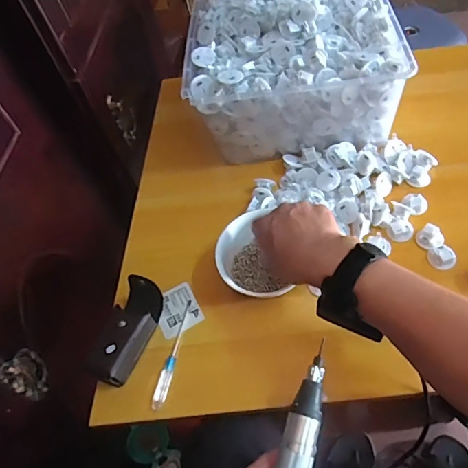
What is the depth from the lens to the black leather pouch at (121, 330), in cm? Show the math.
Edge pixels: (152, 280), (101, 382)
Physical size parallel to the image plane ≈ 12.9 cm
Apparent size = √((152 - 101)² + (382 - 280)²) = 114 px
Focal length ≈ 440 px
Distance = focal length × physical size / apparent size = 440 × 12.9 / 114 = 49.8 cm
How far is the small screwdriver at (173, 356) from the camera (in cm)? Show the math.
Edge pixels: (191, 300), (155, 409)
Physical size parallel to the image plane ≈ 13.1 cm
Apparent size = √((191 - 155)² + (409 - 300)²) = 115 px
Distance = focal length × physical size / apparent size = 440 × 13.1 / 115 = 50.1 cm
